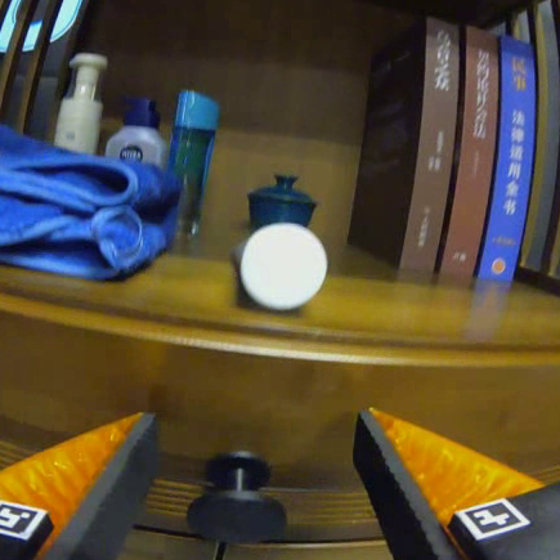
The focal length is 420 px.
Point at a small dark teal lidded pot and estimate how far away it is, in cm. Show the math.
Position in the image: (281, 202)
Edge pixels: (249, 205), (312, 199)
Span in the image = sqrt((312 - 249)^2 + (205 - 199)^2) = 63 px
Real span ≈ 5.9 cm
Depth = focal length * real span / span in the image = 420 * 5.9 / 63 = 39.3 cm
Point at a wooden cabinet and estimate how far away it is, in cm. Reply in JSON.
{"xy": [250, 377], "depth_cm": 14.0}
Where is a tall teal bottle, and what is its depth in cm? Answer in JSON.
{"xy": [193, 158], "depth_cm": 35.4}
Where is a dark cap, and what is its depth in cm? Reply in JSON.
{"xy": [140, 111], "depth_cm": 37.1}
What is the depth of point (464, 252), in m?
0.351
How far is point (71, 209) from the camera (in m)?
0.188
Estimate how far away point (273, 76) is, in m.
0.469
